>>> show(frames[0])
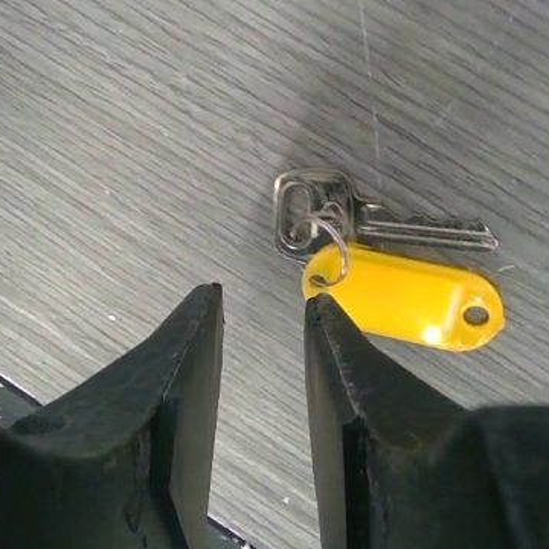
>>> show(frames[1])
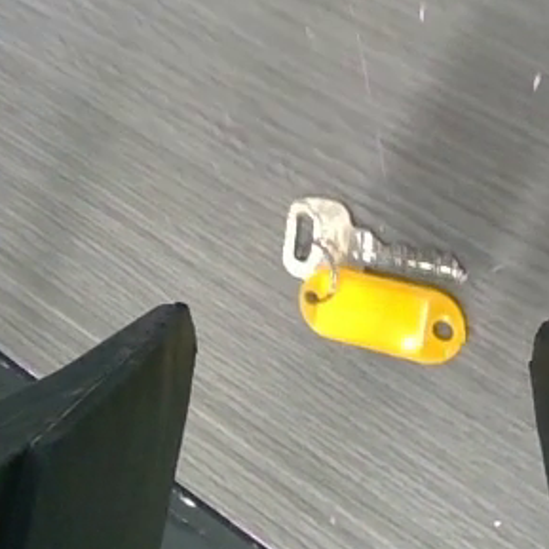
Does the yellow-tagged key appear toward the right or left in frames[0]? right
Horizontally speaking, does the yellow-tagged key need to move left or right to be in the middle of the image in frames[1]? left
